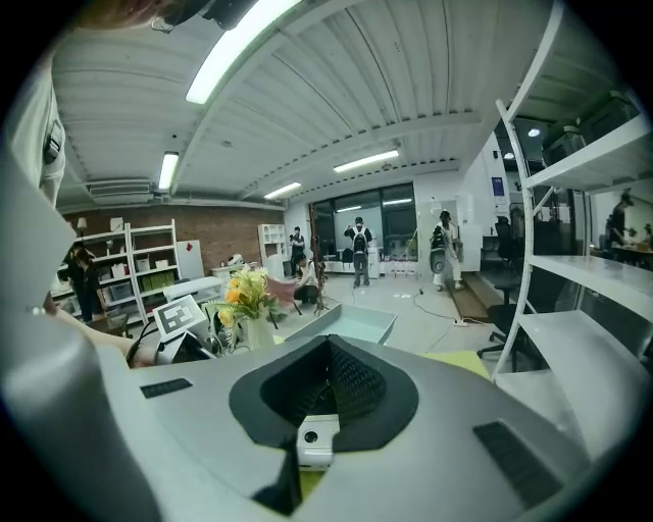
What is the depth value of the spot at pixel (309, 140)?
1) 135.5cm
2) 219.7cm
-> 2) 219.7cm
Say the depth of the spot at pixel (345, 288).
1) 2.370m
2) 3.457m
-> 2) 3.457m
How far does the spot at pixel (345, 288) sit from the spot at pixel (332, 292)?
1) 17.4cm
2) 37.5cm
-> 2) 37.5cm
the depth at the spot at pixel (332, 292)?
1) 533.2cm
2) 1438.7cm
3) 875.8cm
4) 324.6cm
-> 4) 324.6cm
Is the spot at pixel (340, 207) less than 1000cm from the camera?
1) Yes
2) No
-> 1) Yes
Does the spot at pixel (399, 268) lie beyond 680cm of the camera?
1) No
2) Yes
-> 1) No
